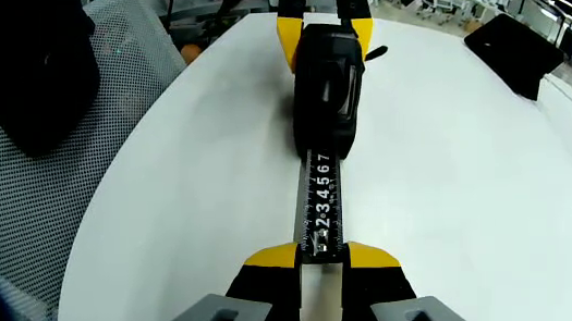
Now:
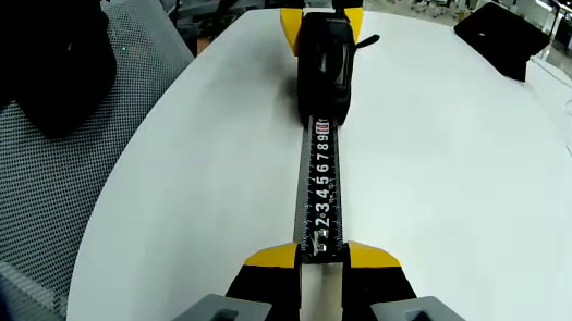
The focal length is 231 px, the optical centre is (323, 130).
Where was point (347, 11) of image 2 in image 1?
[354, 22]
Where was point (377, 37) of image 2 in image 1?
[385, 48]
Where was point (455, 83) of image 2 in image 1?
[467, 102]
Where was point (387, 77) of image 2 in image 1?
[394, 96]
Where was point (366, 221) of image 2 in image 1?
hidden
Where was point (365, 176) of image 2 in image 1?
[367, 218]
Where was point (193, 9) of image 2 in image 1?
[196, 9]
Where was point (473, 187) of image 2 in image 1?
[483, 227]
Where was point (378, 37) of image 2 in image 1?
[386, 48]
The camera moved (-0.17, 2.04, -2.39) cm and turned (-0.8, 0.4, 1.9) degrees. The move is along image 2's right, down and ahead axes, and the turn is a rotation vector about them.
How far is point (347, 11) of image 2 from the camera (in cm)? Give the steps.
Match in image 1: (354, 22)
Lens distortion: too large to triangulate
Depth ≈ 20.9 cm
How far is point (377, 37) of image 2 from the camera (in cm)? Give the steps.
Match in image 1: (385, 48)
Lens distortion: too large to triangulate
Depth ≈ 36.5 cm
